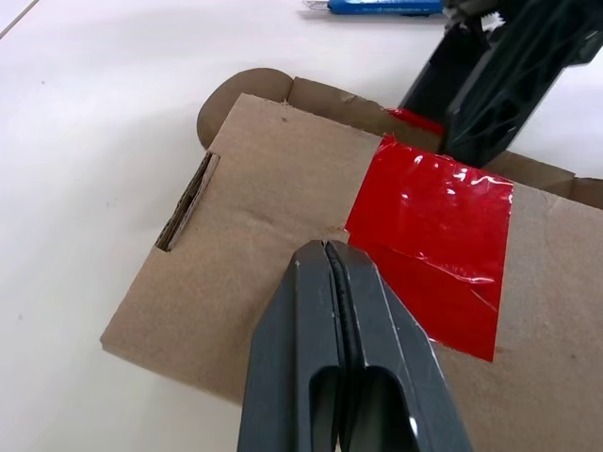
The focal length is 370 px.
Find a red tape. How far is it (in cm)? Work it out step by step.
Pixel: (430, 216)
Endpoints: (349, 215), (502, 272)
Span in pixels = √((502 - 349)² + (272 - 215)²) = 163 px
True span ≈ 4.6 cm
Distance = focal length × true span / span in pixels = 370 × 4.6 / 163 = 10.4 cm
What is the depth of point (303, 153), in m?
0.12
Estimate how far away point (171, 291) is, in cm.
10.0
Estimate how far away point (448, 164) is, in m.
0.12
